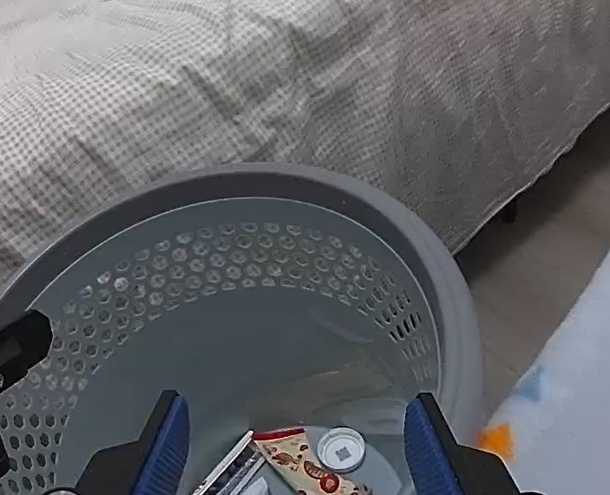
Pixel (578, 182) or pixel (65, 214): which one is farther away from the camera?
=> Pixel (578, 182).
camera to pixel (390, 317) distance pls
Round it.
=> 29 cm.
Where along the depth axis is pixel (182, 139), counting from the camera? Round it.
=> 39 cm.
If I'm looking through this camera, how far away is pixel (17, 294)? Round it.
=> 28 cm.
